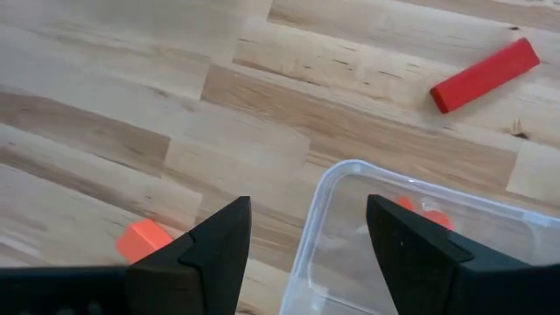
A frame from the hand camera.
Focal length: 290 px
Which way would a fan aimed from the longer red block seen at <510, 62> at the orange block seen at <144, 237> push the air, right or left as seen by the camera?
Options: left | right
left

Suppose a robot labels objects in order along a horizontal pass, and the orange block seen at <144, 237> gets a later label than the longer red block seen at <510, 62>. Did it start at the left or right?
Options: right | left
right

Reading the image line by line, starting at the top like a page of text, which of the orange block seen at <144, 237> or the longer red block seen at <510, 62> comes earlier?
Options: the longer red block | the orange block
the longer red block

